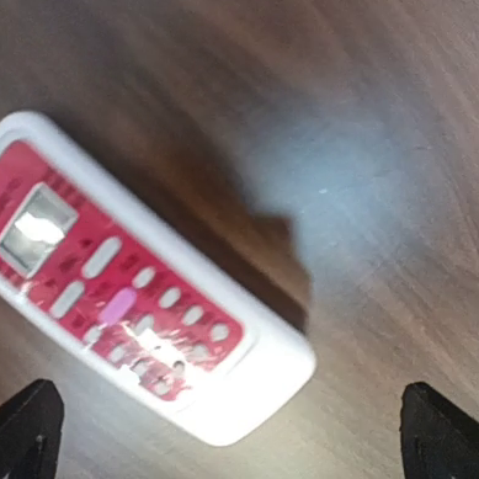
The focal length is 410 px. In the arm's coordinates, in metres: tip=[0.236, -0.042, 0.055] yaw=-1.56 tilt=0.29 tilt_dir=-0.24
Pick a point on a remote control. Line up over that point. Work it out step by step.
Remote control: at (44, 225)
Where the gripper would land: (222, 347)
Offset right in the image ≈ -0.054 m
Offset up in the image ≈ 0.041 m
Image right, in the arm's axes = (cos(yaw), sin(yaw)) = (cos(-1.56), sin(-1.56)) = (0.011, -1.000)
Image up, in the arm's axes = (-sin(yaw), cos(yaw)) = (1.000, 0.011)
Move = offset right × image right + offset up × image up = -0.054 × (0.011, -1.000) + 0.041 × (1.000, 0.011) = (0.040, 0.054) m
Target = tip + move = (0.236, -0.042) + (0.040, 0.054) = (0.276, 0.012) m
Distance to move = √(0.040² + 0.054²) = 0.067 m
Lined up before the move (within 0.02 m)? 0.067 ≥ 0.02, so no
